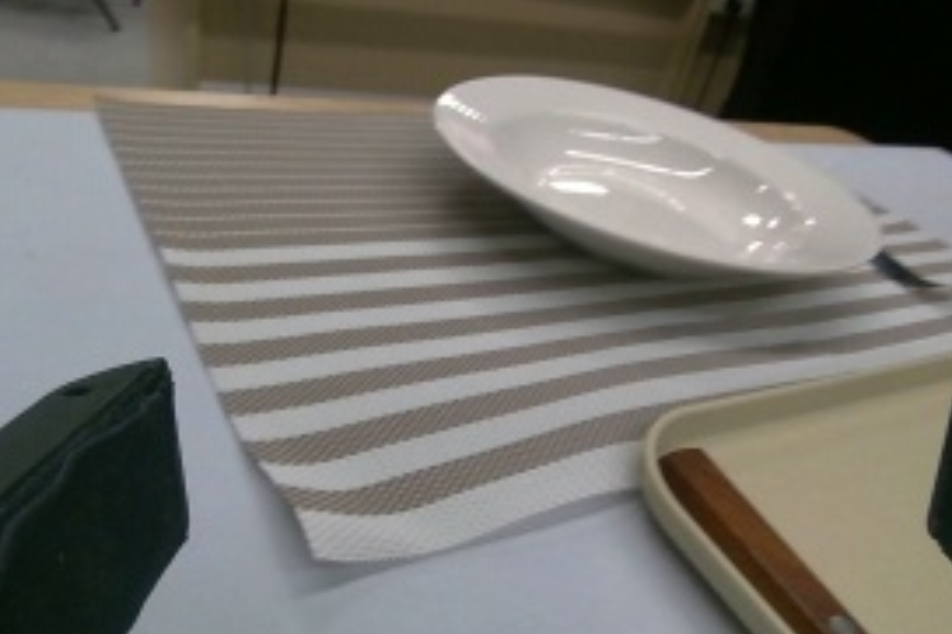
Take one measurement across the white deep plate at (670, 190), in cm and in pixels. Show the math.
True size ≈ 19.5 cm
Opposite edges: (437, 113), (868, 257)
Size in the image = √((868 − 437)² + (257 − 113)²) = 454 px
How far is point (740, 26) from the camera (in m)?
1.926
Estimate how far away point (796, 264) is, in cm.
29.0
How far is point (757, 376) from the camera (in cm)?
27.7
